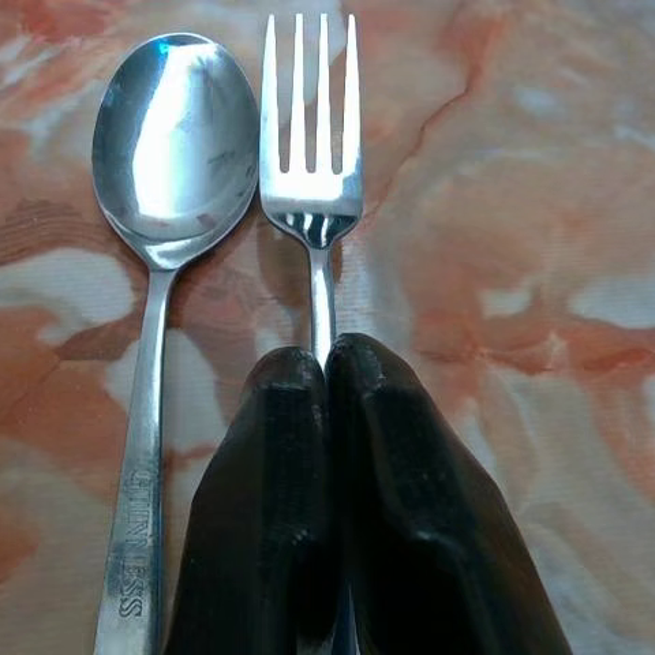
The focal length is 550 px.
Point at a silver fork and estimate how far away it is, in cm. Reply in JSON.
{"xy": [315, 205], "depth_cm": 13.4}
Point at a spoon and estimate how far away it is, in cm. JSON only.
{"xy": [176, 122], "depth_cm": 14.0}
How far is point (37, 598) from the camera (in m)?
0.101
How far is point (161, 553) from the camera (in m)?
0.104
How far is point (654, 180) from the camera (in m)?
0.154
